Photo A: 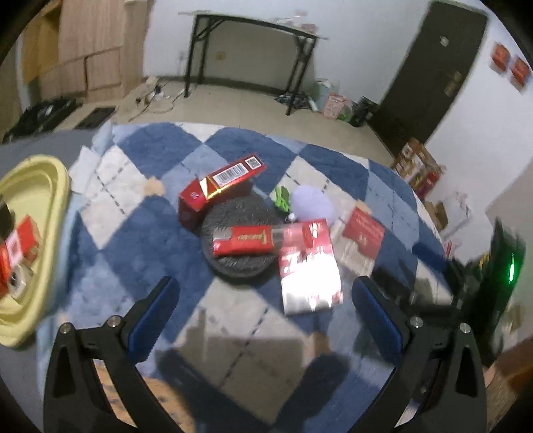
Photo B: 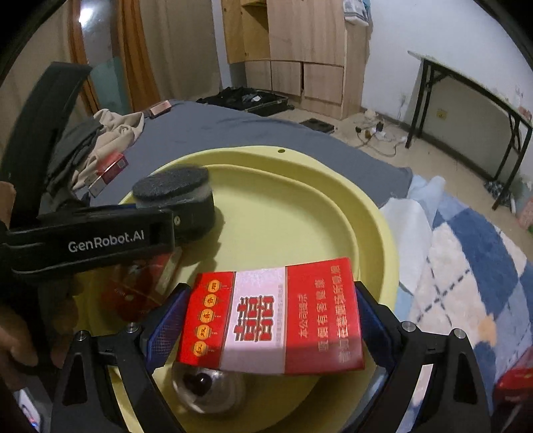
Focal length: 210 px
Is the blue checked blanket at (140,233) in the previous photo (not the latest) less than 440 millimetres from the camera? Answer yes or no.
yes
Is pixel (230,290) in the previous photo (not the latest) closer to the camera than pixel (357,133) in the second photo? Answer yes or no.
yes
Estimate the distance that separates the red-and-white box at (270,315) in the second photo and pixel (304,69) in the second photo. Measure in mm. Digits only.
1762
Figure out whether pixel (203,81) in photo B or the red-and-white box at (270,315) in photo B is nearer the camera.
red-and-white box at (270,315) in photo B
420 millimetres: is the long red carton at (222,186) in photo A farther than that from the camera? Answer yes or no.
no
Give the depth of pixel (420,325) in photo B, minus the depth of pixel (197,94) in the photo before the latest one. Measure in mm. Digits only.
-1235
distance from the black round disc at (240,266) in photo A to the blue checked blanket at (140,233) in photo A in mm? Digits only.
118
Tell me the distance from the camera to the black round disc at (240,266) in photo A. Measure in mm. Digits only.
155
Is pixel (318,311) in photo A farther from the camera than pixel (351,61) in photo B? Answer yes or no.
no
